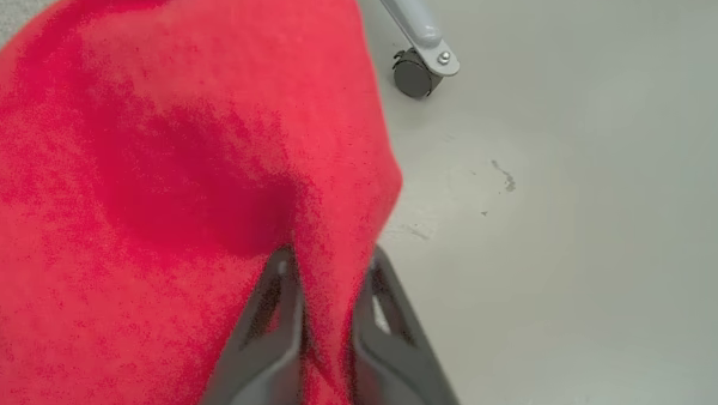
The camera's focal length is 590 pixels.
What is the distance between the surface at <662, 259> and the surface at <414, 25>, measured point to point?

roughly 41.1 centimeters

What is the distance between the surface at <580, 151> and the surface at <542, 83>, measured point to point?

roughly 12.2 centimeters

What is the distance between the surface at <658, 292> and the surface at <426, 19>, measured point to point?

roughly 42.6 centimeters

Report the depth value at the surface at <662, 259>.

Roughly 71.3 centimeters from the viewpoint.

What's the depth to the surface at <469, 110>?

It's 82.7 centimeters away.

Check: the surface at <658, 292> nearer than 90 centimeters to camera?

Yes.

